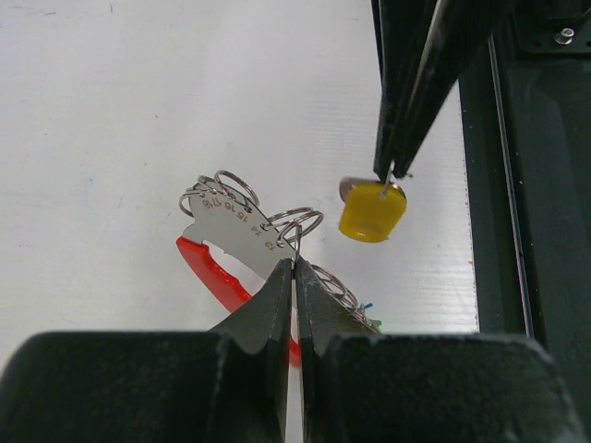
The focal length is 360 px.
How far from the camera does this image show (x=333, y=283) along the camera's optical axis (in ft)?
0.79

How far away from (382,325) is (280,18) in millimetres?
298

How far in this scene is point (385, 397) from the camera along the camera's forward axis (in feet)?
0.10

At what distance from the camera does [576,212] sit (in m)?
0.25

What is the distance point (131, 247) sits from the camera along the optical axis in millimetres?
269

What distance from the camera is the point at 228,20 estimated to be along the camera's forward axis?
1.158ft

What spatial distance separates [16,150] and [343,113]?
286mm

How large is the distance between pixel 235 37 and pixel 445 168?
0.754ft

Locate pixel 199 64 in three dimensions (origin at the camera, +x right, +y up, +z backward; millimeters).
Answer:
(-91, 151, -334)

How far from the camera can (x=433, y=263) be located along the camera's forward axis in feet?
0.81

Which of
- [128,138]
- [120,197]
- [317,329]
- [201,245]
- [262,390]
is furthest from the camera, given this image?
[128,138]

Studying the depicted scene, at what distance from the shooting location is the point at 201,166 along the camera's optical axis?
0.956 ft

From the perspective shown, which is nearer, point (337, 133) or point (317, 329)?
point (317, 329)

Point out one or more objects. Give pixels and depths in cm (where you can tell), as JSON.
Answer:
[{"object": "keyring", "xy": [297, 222]}, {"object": "yellow-capped key", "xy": [371, 212], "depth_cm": 13.8}]

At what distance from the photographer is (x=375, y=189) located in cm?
13.1

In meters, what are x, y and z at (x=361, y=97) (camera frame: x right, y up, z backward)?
(0.054, 0.110, -0.305)

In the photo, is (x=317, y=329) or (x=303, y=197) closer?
(x=317, y=329)

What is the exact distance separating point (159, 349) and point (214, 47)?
14.31 inches
